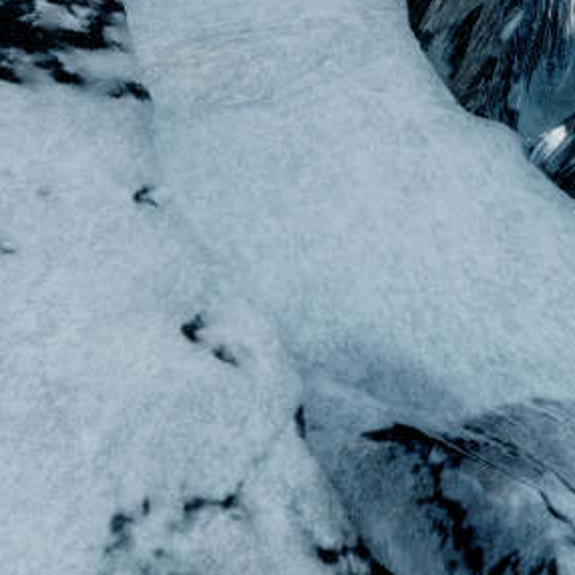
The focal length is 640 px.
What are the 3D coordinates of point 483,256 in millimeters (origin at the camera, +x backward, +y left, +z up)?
(-4913, -1341, 266)

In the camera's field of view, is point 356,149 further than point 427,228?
Yes

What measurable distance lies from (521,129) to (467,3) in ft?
4.18

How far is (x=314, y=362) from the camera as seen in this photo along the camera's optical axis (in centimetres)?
411

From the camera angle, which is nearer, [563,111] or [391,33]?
[563,111]

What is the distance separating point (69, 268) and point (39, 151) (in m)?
1.16

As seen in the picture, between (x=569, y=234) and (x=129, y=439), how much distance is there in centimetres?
360

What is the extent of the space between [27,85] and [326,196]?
2.60 metres

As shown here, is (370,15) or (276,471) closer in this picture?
(276,471)

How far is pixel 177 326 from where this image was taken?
3924mm

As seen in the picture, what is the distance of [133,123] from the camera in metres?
5.13

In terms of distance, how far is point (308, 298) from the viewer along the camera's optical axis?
440 cm

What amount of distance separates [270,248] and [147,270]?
914mm

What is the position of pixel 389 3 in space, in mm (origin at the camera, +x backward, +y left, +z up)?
(-6615, -1043, 2983)

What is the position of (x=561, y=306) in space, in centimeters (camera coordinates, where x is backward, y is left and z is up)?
(-478, -177, -7)

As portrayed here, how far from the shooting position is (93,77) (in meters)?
5.26

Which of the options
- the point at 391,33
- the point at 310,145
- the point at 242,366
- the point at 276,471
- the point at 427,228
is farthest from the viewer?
the point at 391,33

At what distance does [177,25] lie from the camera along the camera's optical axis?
6102 millimetres

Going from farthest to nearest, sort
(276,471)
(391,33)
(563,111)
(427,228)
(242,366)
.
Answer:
(391,33), (563,111), (427,228), (242,366), (276,471)

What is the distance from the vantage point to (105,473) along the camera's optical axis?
10.2ft

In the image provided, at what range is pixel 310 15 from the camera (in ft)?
21.0

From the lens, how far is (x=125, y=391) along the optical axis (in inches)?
137

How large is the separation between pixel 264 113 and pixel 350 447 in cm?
302
